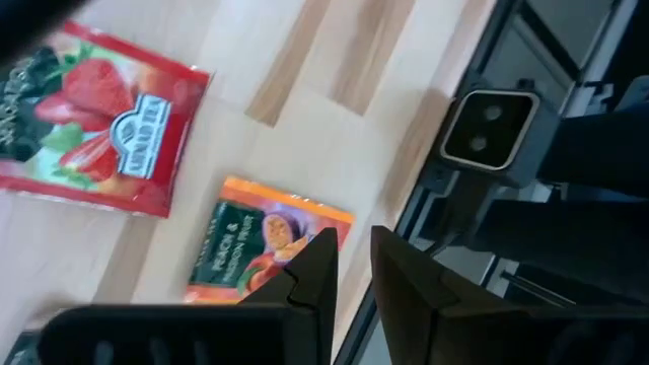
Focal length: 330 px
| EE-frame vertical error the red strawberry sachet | 0.044 m up. |
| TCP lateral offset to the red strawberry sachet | 0.094 m to the left. |
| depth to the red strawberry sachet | 0.122 m. |
